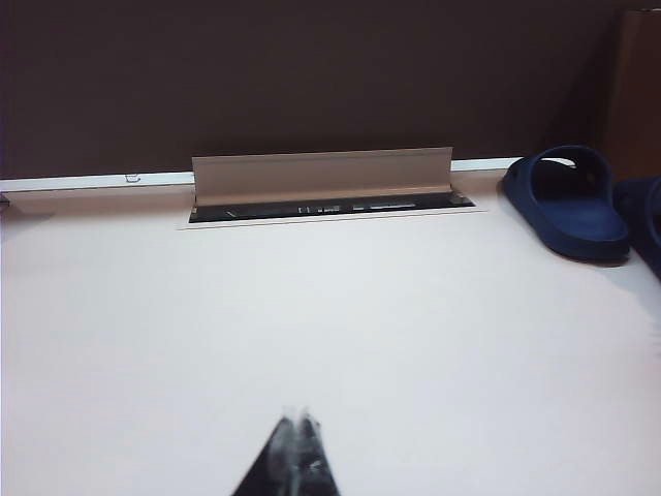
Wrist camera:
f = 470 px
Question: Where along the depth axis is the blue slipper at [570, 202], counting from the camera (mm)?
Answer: About 552 millimeters

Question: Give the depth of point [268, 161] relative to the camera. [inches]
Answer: About 25.2 inches

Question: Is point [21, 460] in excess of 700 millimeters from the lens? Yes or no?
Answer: No

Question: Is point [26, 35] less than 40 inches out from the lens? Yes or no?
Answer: Yes

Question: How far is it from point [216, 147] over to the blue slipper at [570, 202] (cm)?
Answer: About 46.7 centimeters

